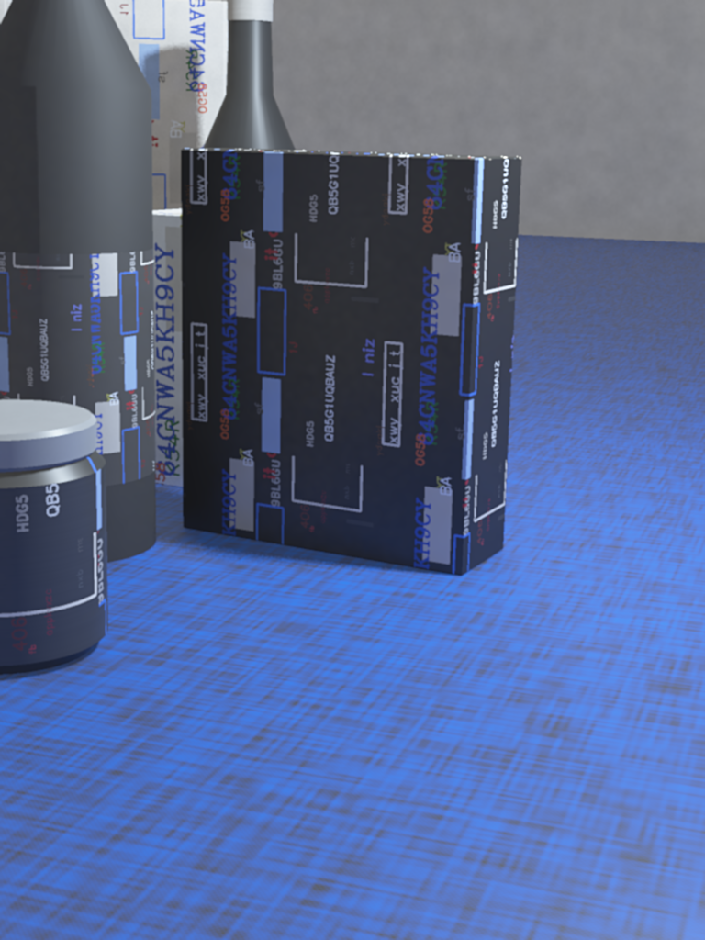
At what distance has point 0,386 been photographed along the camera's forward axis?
707 millimetres

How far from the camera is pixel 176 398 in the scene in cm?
86.9

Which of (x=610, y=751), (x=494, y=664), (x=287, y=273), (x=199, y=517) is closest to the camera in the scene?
(x=610, y=751)

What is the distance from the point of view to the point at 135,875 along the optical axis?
1.394 feet

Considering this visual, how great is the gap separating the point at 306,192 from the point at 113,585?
0.708 feet

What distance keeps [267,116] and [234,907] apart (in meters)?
0.648

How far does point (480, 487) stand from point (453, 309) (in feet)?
0.307

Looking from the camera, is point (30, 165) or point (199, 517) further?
point (199, 517)

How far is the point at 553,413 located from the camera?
1.140m

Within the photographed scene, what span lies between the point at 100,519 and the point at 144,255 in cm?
17.7

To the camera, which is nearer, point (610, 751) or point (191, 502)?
point (610, 751)

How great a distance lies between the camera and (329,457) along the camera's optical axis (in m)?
0.739

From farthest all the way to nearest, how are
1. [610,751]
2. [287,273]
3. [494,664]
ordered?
[287,273], [494,664], [610,751]

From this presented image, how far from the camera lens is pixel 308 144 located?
325.4cm

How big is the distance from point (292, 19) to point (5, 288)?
2.675 metres

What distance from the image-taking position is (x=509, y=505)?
0.856 metres

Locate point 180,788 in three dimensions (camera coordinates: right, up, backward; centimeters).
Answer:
(-5.8, -10.7, -48.1)

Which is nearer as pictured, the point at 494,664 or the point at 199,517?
the point at 494,664

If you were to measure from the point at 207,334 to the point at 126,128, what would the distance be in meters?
0.121

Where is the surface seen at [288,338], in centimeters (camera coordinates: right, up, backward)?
(-3.3, 6.8, -73.7)

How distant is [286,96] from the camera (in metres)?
3.247

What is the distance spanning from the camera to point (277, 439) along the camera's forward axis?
75.2 centimetres

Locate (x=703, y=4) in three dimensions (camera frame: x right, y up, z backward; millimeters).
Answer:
(713, 946, -2916)
